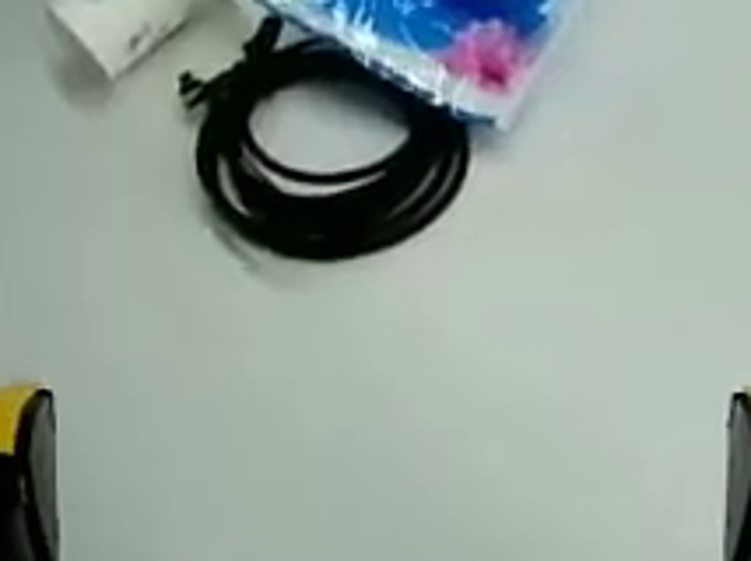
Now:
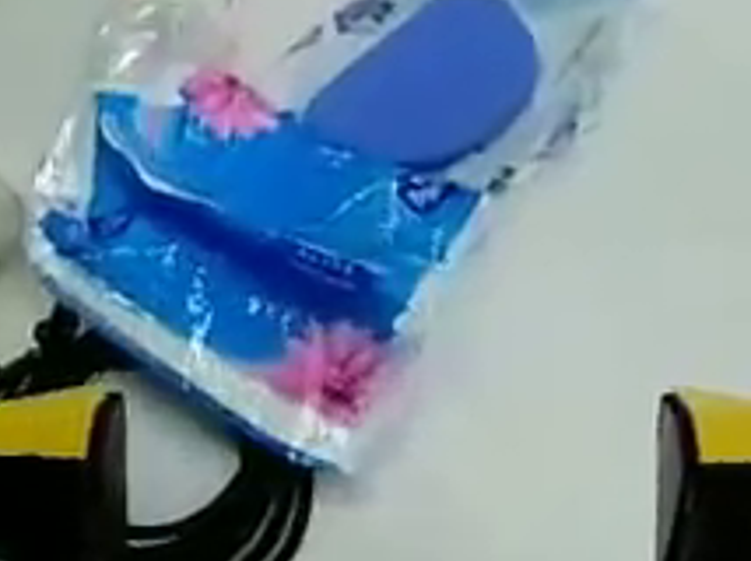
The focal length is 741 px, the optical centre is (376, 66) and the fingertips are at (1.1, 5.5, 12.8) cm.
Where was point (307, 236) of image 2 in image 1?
out of view
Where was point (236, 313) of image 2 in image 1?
[414, 16]
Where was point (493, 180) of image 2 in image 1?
out of view
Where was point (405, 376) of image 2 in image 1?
[539, 63]
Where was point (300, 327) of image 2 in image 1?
[463, 26]
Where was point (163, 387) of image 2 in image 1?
[354, 69]
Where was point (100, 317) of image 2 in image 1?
[304, 24]
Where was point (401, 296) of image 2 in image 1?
[540, 1]
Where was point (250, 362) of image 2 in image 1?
[426, 49]
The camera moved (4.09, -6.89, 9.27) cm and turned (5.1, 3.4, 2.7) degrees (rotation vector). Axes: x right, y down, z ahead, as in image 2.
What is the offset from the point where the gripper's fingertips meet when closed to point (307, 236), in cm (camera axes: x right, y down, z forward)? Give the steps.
In image 1: out of view, so can't triangulate
Depth ≈ 21.7 cm
Right of the camera = (x - centre x) * depth / focal length = (307 - 376) * 21.7 / 741 = -2.0 cm
Down from the camera = (y - centre y) * depth / focal length = (236 - 66) * 21.7 / 741 = 5.0 cm
Offset = (right, down, depth) - fingertips = (-2.0, 5.0, 21.7) - (1.1, 5.5, 12.8) = (-3.1, -0.5, 8.9) cm
Between the fingers? no
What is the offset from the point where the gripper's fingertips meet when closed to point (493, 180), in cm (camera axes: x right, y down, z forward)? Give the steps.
In image 1: out of view, so can't triangulate
Depth ≈ 25.4 cm
Right of the camera = (x - centre x) * depth / focal length = (493 - 376) * 25.4 / 741 = 4.0 cm
Down from the camera = (y - centre y) * depth / focal length = (180 - 66) * 25.4 / 741 = 3.9 cm
Offset = (right, down, depth) - fingertips = (4.0, 3.9, 25.4) - (1.1, 5.5, 12.8) = (2.9, -1.6, 12.6) cm
Between the fingers? no
